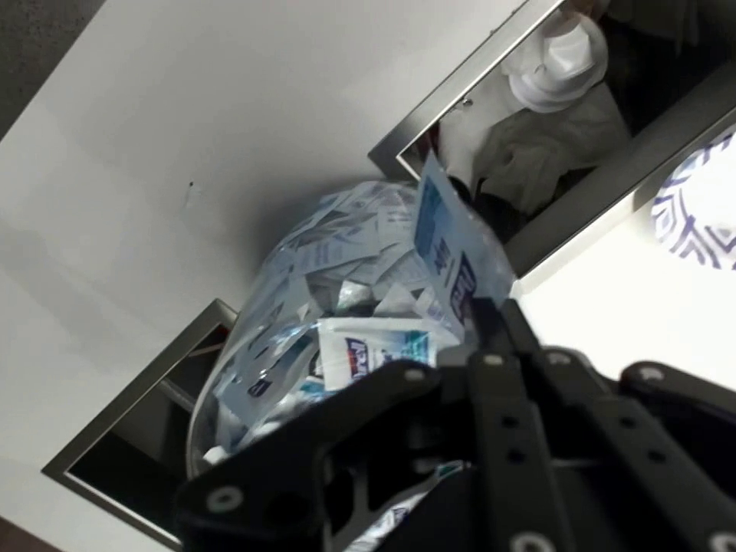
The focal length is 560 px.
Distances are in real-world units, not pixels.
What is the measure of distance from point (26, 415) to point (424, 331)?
469 mm

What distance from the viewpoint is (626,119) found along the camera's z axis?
606 millimetres

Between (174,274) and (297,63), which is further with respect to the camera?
(174,274)

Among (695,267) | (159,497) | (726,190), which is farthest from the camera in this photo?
(159,497)

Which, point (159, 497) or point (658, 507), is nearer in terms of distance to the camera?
point (658, 507)

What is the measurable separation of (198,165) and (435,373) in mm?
368

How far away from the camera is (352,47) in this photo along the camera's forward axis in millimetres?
407

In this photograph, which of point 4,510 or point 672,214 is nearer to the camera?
point 672,214

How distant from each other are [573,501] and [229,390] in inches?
9.61

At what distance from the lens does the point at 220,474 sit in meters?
0.092

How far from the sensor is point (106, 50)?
410mm

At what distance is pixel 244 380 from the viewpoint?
30.2 centimetres

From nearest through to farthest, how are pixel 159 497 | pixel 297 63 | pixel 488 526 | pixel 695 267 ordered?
1. pixel 488 526
2. pixel 297 63
3. pixel 695 267
4. pixel 159 497

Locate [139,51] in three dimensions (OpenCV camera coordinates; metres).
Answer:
(-0.163, -0.161, 0.410)

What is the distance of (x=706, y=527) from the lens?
0.070 metres

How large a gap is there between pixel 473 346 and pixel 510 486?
0.066m

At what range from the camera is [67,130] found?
436 mm

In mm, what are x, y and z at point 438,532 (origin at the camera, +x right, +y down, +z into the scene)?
(10, 37, 81)

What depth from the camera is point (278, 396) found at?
0.291 metres

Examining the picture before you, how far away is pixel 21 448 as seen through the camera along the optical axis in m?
0.577

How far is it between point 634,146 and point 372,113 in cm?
24.1

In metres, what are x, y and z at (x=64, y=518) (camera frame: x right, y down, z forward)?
(-0.326, 0.262, 0.619)

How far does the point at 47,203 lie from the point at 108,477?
0.983ft
